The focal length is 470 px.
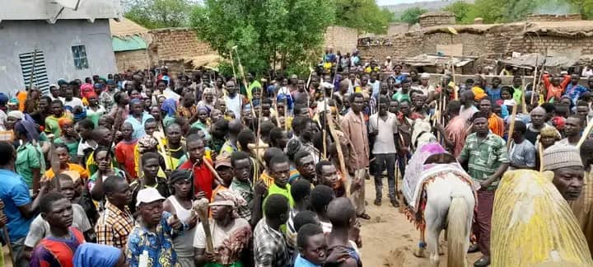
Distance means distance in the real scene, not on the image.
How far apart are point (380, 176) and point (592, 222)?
14.9 ft

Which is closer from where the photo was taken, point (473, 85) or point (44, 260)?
point (44, 260)

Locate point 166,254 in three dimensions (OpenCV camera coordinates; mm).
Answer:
(-869, 809, 3148)

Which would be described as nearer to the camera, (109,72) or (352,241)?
(352,241)

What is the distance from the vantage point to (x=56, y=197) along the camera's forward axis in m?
3.08

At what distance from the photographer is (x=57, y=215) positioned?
3010mm

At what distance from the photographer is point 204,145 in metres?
4.89

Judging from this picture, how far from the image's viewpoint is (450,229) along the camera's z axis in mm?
4359

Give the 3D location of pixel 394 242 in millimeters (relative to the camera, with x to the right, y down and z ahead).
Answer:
(1275, 1413, 6086)

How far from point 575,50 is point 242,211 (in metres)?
15.2

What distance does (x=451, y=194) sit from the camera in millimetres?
4422

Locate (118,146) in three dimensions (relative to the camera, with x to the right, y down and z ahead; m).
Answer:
(-2.07, 0.15, 5.45)

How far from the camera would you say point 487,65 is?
54.4ft

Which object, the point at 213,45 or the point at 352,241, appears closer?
the point at 352,241

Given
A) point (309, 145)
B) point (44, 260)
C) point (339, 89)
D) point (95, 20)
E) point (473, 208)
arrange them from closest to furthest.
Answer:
point (44, 260) < point (473, 208) < point (309, 145) < point (339, 89) < point (95, 20)

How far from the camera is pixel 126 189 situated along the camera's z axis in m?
3.47

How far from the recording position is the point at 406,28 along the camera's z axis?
41.4 metres

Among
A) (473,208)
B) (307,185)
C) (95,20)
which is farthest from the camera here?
(95,20)

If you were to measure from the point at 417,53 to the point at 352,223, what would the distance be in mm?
18336

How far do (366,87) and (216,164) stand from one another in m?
6.80

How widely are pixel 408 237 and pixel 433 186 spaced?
6.27 ft

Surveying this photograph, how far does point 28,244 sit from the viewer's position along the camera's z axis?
3.32 metres

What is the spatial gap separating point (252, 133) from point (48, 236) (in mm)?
2414
